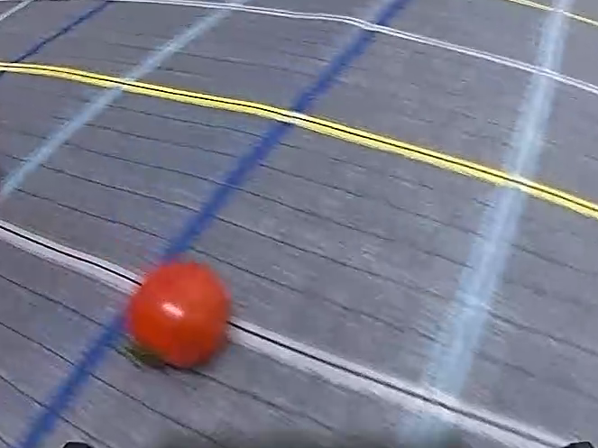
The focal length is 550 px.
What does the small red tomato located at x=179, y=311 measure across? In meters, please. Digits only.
0.029
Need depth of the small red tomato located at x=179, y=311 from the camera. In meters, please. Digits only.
0.149
